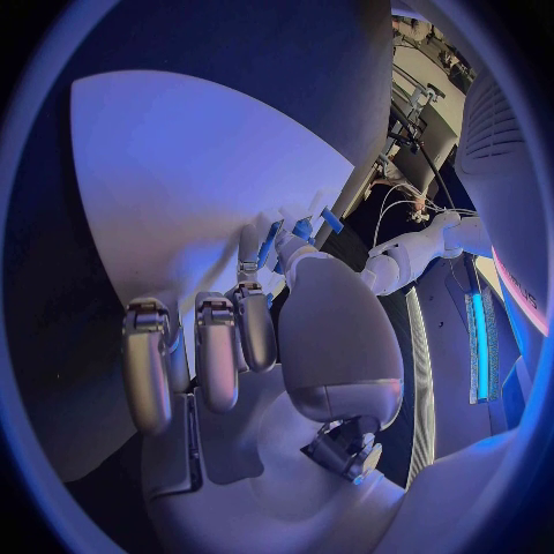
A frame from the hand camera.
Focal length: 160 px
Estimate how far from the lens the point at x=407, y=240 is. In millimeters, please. 322 mm
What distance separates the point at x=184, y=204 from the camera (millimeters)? 66 mm
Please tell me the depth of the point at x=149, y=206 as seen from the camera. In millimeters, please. 51 mm
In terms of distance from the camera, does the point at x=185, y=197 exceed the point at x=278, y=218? Nope
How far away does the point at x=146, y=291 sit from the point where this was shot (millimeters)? 74 mm
